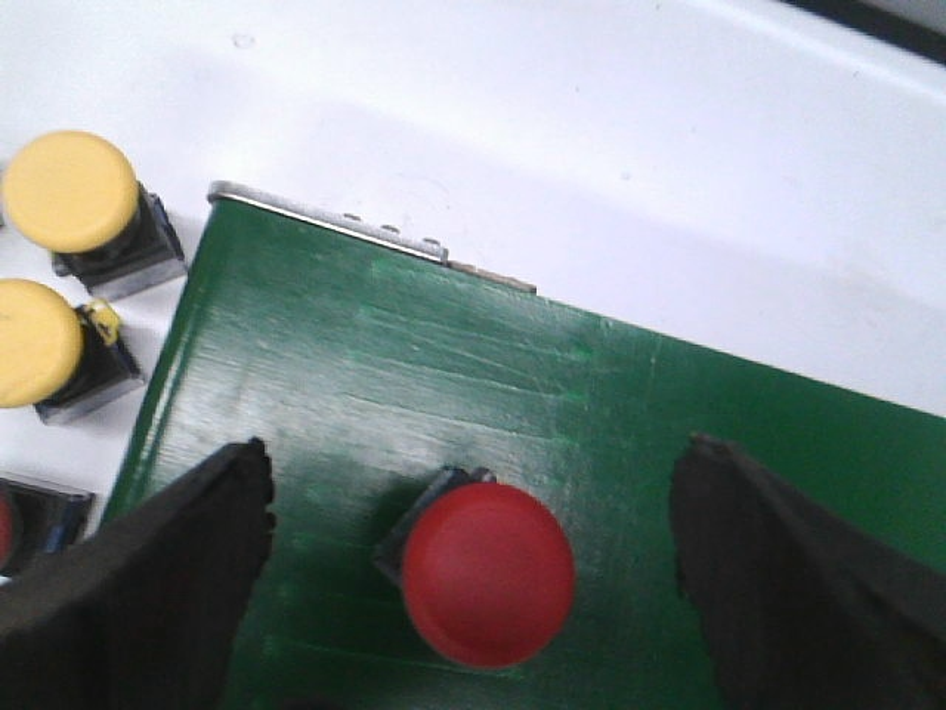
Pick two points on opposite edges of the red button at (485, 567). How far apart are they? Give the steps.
Real size ≈ 3.9 cm
Edge pixels: (419, 633), (546, 507)
Size in the image = √((546 − 419)² + (633 − 507)²) = 179 px
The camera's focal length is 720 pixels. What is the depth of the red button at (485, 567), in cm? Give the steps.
Depth = focal length × real size / size in the image = 720 × 3.9 / 179 = 15.7 cm
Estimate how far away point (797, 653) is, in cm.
8.2
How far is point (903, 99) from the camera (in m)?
0.378
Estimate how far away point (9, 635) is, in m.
0.062
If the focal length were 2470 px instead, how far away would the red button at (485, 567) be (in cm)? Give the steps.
Depth = focal length × real size / size in the image = 2470 × 3.9 / 179 = 53.8 cm
